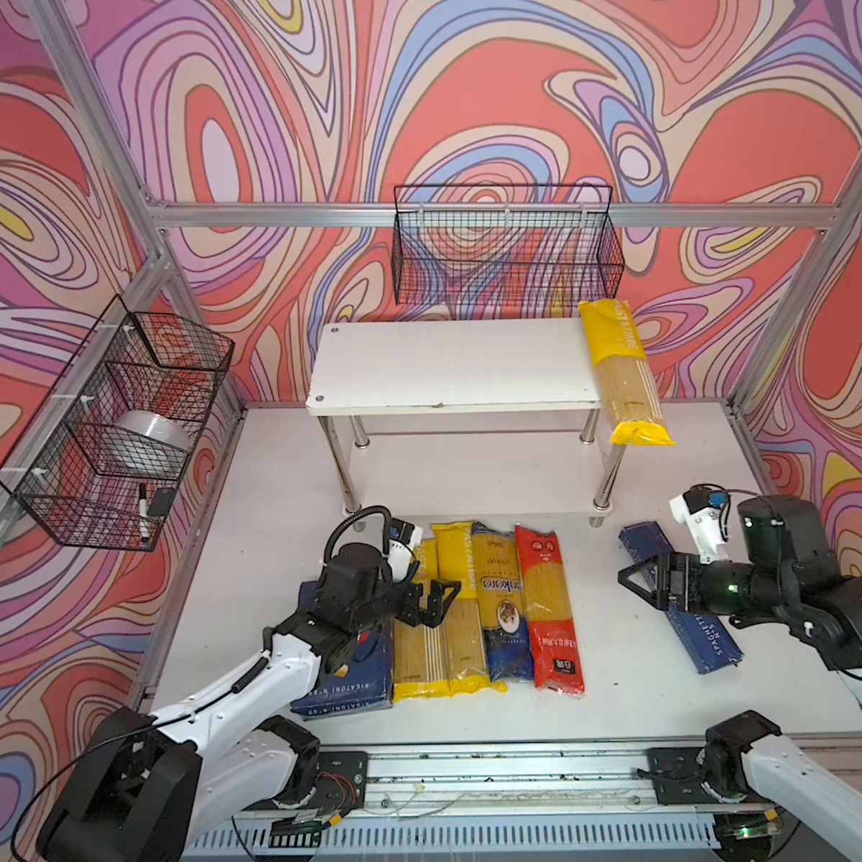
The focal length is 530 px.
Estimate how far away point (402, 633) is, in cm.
85.8
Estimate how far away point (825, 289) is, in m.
0.994
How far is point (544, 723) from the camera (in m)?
0.806
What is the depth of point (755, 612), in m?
0.545
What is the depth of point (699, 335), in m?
1.159
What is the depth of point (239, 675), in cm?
52.2
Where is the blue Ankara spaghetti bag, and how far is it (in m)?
(504, 587), 0.913 m
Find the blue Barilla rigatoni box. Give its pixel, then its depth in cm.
(364, 679), 77.3 cm
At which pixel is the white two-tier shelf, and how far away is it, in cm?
(526, 365), 80.2 cm
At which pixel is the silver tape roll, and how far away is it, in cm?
(146, 430), 74.8 cm
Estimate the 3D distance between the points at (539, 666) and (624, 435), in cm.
38.8
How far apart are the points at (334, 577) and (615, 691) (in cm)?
49.2
